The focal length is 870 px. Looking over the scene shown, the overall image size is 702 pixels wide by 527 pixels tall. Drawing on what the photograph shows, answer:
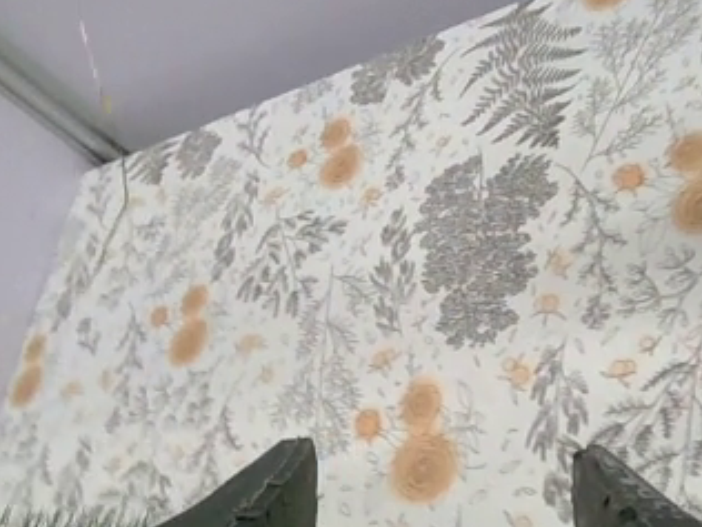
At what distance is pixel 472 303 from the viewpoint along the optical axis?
21.35 inches

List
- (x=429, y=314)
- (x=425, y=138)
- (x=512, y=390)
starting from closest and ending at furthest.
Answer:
(x=512, y=390) → (x=429, y=314) → (x=425, y=138)

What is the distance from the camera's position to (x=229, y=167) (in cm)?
79.2

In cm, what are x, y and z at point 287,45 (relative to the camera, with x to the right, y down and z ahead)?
(-5.5, -19.4, 81.6)

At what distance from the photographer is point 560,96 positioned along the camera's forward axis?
0.59 meters

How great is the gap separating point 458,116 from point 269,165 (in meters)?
0.19

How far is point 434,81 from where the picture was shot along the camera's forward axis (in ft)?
2.24

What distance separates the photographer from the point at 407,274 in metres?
0.59

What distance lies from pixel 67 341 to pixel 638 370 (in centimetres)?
53.9

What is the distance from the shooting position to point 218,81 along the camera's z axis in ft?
2.86

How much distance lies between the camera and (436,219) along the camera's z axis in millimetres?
600

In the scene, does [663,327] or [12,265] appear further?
[12,265]

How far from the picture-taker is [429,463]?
0.50 meters

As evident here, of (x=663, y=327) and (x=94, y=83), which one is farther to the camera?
(x=94, y=83)

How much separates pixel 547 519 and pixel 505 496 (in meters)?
0.03

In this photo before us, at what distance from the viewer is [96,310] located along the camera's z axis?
0.80 metres

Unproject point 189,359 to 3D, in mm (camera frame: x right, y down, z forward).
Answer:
(-123, 75, 683)

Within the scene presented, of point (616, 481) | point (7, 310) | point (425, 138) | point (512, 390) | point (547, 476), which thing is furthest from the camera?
point (7, 310)

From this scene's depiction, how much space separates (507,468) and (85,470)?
37.3 centimetres

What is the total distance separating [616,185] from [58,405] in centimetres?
50.2

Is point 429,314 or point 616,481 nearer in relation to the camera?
point 616,481

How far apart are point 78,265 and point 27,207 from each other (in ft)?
0.28

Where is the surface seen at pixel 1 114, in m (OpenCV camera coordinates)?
(-0.334, -0.141, 0.893)
